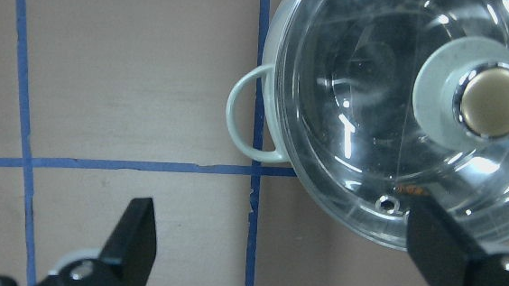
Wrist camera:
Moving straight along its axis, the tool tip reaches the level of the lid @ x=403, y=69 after 227 mm.
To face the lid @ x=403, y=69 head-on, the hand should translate 119 mm to the right and 26 mm up.
